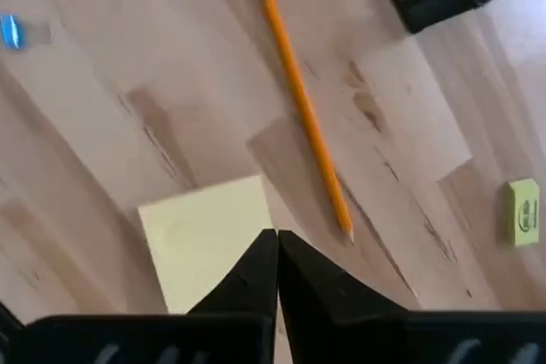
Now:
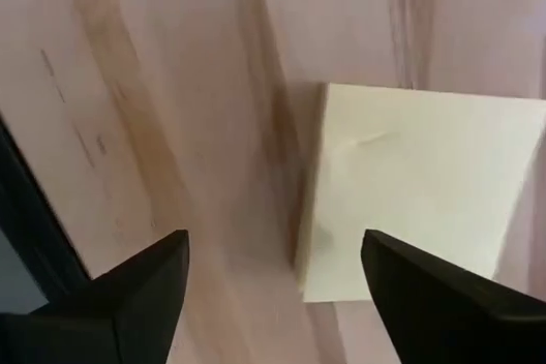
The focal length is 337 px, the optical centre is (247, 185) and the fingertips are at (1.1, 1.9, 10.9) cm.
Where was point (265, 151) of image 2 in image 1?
[128, 252]
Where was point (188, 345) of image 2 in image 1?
out of view
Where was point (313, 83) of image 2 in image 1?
[133, 208]
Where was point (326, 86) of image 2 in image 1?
[137, 209]
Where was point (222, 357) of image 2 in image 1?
out of view
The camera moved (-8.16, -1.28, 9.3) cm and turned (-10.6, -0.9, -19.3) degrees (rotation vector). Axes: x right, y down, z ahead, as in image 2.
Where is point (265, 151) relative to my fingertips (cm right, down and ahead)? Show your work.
In image 1: (128, 252)
Lens distortion: small
Without the rotation = (128, 252) rotated by (10.6, 0.9, 19.3) degrees = (130, 148)
Shift in x = 130 - 265 = -135 px
Pixels from centre = 130 - 247 = -117 px
Depth = (focal length * move right - pixels from centre * move ahead) / shift = (337 * (-8.16) - (-117) * 9.3) / (-135) = (-2749.92 - (-1088.1)) / (-135) = -1661.82 / (-135) = 12.3 cm
Right of the camera = (x - centre x) * depth / focal length = (265 - 247) * 12.3 / 337 = 0.7 cm
Down from the camera = (y - centre y) * depth / focal length = (151 - 185) * 12.3 / 337 = -1.2 cm
Offset = (right, down, depth) - fingertips = (0.7, -1.2, 12.3) - (1.1, 1.9, 10.9) = (-0.4, -3.1, 1.4) cm
Would closing now pinch that exact spot? no
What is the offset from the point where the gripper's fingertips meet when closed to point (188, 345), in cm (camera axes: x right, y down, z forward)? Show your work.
In image 1: out of view, so can't triangulate
Estimated depth ~ 15.5 cm
Right of the camera = (x - centre x) * depth / focal length = (188 - 247) * 15.5 / 337 = -2.7 cm
Down from the camera = (y - centre y) * depth / focal length = (345 - 185) * 15.5 / 337 = 7.4 cm
Offset = (right, down, depth) - fingertips = (-2.7, 7.4, 15.5) - (1.1, 1.9, 10.9) = (-3.8, 5.5, 4.6) cm
Would closing now pinch that exact spot? no
